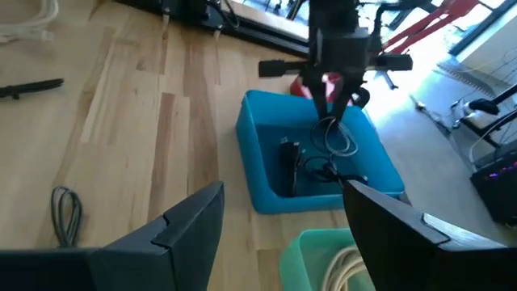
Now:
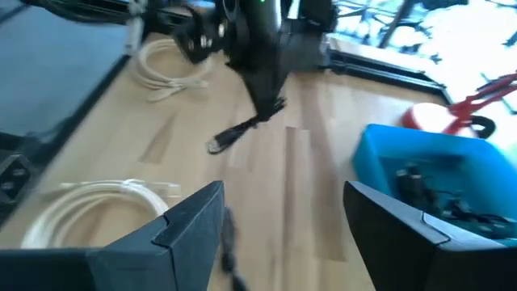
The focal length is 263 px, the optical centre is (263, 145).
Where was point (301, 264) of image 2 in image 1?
hidden
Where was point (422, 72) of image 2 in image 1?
hidden
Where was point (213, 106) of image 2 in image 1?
[63, 66]
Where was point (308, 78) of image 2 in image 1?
[195, 40]
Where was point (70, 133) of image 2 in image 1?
out of view
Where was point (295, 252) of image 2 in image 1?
hidden
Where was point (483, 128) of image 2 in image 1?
[358, 96]
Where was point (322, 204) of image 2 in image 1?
[198, 178]
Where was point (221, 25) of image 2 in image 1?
out of view
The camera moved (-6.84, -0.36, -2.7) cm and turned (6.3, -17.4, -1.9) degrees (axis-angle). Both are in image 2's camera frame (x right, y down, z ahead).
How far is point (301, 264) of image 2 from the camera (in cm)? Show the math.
In image 1: hidden, so can't triangulate
Depth by eye ≈ 32.7 cm
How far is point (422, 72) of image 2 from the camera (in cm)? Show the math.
In image 1: hidden, so can't triangulate
Depth by eye ≈ 70.7 cm
